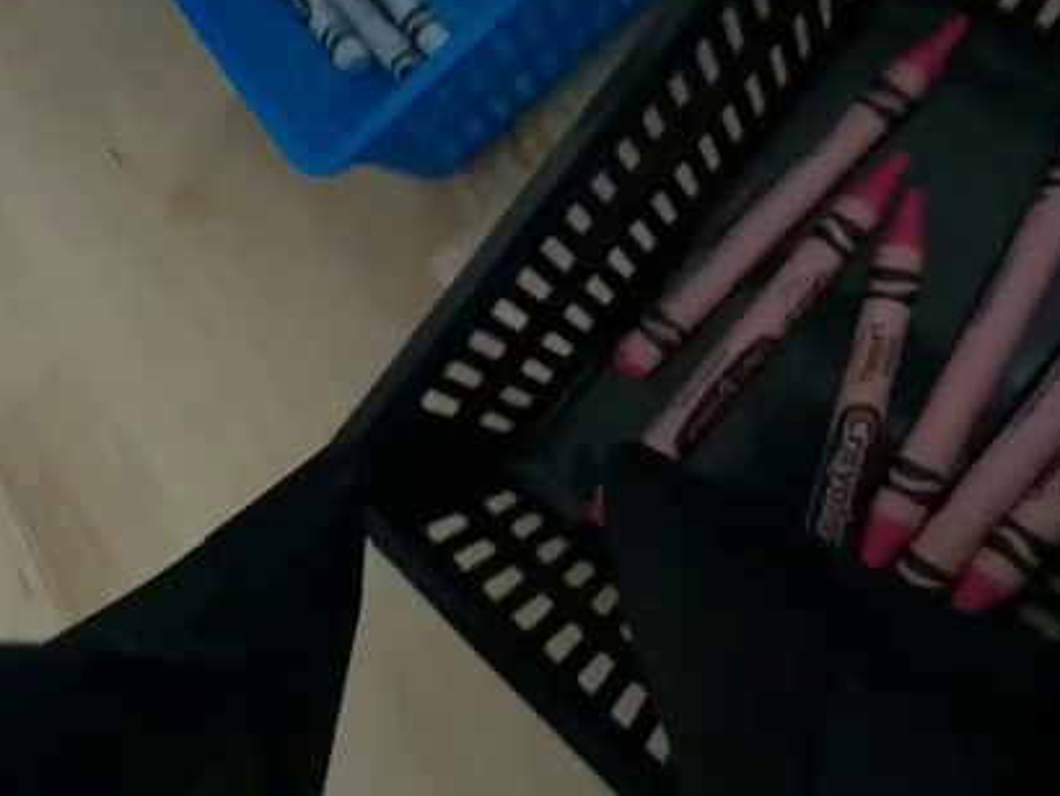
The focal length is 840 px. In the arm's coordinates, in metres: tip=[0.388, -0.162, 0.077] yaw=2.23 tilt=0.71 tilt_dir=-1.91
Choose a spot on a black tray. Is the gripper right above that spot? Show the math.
Black tray: pixel (568, 356)
Spot straight below the gripper: (616, 500)
Error right in the picture ≈ -0.005 m
Error up in the picture ≈ 0.029 m
Picture right, in the arm's axes = (cos(yaw), sin(yaw)) = (cos(2.23), sin(2.23)) = (-0.612, 0.790)
Picture up, in the arm's axes = (-sin(yaw), cos(yaw)) = (-0.790, -0.612)
Move = error right · picture right + error up · picture up = -0.005 · (-0.612, 0.790) + 0.029 · (-0.790, -0.612) = (-0.020, -0.022) m
Goal = tip + move = (0.388, -0.162) + (-0.020, -0.022) = (0.368, -0.184) m
Length of the move = √((-0.020)² + (-0.022)²) = 0.030 m
Lined up (within 0.02 m)? 0.030 ≥ 0.02, so no
